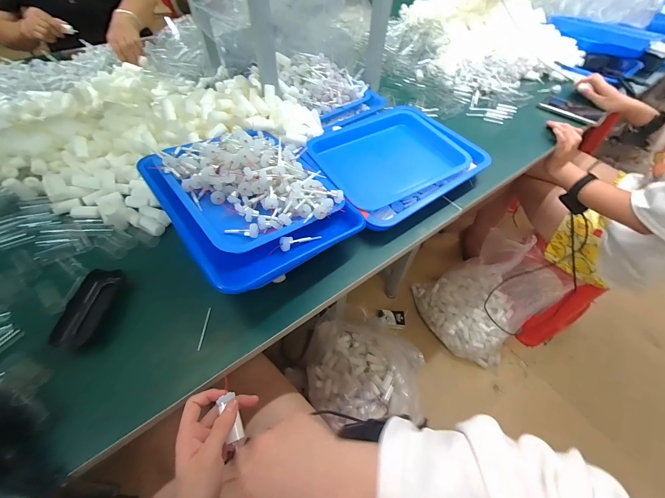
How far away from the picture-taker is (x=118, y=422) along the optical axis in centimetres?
34.0

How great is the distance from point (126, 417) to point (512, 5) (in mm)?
1656

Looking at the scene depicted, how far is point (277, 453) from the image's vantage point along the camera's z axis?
23.0 centimetres

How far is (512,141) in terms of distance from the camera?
73.9cm

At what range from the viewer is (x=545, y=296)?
0.925 m

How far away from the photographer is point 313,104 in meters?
0.661

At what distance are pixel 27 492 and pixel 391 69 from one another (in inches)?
44.01

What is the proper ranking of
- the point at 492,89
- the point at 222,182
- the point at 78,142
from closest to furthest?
the point at 222,182 < the point at 78,142 < the point at 492,89

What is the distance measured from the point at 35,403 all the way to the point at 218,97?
1.840ft

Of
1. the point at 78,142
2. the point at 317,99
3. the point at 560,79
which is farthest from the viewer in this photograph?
the point at 560,79

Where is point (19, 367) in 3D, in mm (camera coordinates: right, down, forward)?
(-383, 145, 342)

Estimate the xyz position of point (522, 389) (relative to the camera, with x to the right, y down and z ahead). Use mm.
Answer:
(694, 514, 1022)

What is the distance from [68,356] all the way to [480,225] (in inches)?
52.00

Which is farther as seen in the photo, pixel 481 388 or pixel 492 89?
pixel 481 388

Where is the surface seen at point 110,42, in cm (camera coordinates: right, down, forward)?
(-58.7, -54.7, 74.0)

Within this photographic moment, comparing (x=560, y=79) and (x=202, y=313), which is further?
(x=560, y=79)

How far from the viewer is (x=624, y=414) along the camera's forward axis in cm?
136.7

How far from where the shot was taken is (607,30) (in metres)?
0.912

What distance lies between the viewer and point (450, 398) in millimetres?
1028

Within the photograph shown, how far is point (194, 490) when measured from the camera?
0.867 ft

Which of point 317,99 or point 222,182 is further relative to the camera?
point 317,99

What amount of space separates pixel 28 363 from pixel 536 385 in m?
1.376

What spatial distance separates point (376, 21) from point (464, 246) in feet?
3.146
